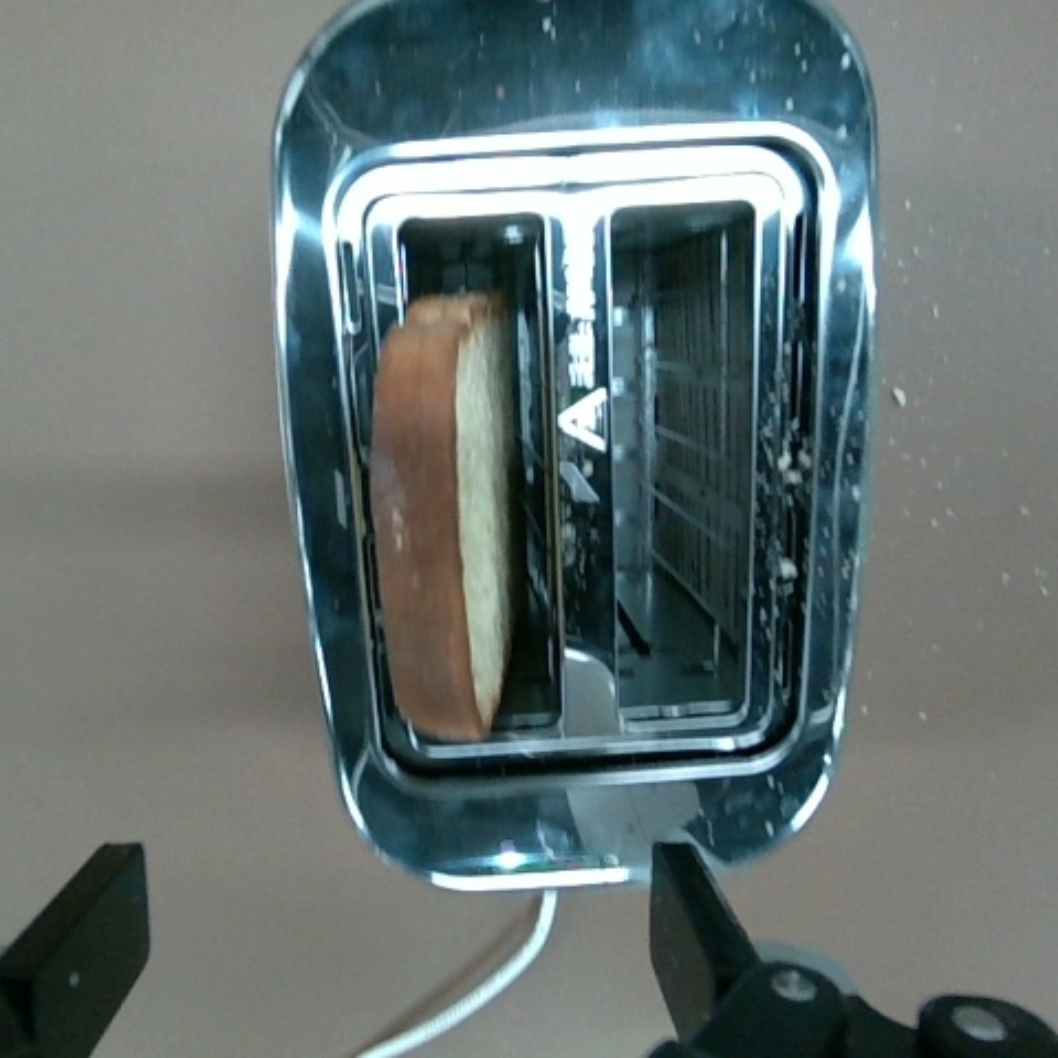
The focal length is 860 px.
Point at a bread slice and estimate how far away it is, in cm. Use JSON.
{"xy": [444, 419], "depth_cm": 17.4}
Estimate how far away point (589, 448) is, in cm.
21.8
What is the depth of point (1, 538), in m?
0.409
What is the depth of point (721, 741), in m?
0.240
